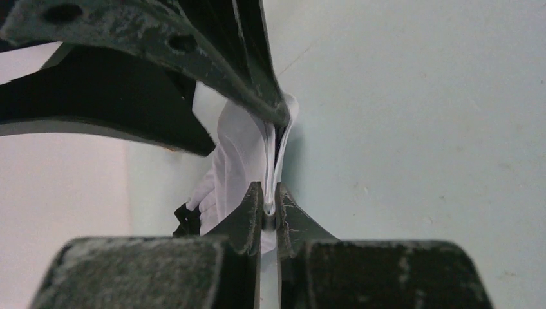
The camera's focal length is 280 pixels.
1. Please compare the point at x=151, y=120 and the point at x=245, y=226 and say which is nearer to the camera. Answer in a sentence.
Of the point at x=151, y=120 and the point at x=245, y=226, the camera is closer to the point at x=245, y=226.
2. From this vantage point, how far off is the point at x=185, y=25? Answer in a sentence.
From where the picture was taken, the point at x=185, y=25 is about 8.2 cm away.
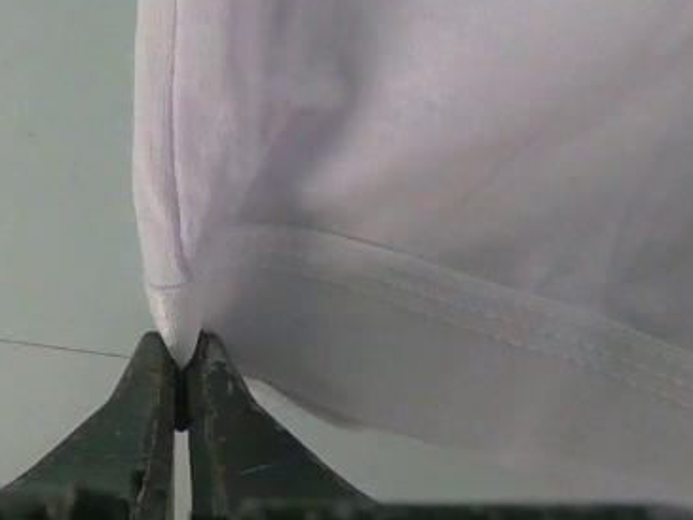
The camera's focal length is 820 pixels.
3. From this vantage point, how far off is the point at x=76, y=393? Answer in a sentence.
From where the picture was taken, the point at x=76, y=393 is about 15.5 cm away.
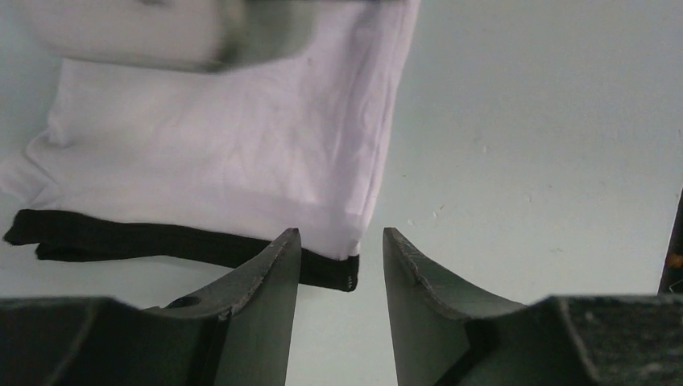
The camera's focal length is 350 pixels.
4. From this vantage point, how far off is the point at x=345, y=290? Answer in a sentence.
From where the picture was taken, the point at x=345, y=290 is about 19.2 cm away.
